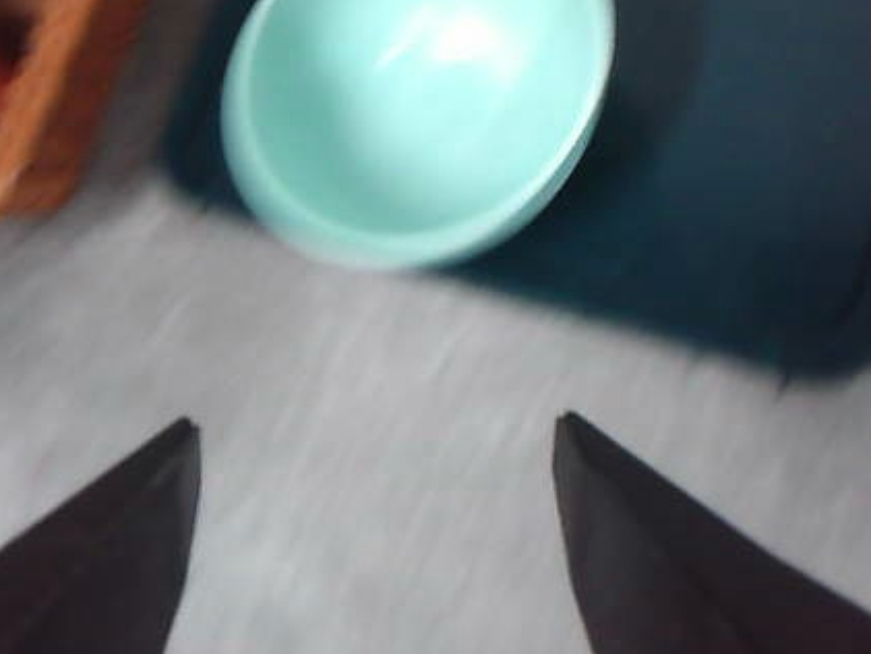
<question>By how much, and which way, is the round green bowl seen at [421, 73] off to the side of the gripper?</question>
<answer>Probably 17 millimetres right.</answer>
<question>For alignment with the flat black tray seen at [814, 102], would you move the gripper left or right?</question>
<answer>It's right for the flat black tray seen at [814, 102].</answer>
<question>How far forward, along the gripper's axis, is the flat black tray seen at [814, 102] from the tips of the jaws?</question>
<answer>Roughly 179 millimetres.</answer>
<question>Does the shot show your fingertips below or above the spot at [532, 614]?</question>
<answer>In the shot, the fingertips are above the spot at [532, 614].</answer>
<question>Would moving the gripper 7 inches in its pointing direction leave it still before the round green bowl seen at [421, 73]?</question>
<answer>yes</answer>
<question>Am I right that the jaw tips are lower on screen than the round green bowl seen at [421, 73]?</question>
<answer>Yes.</answer>
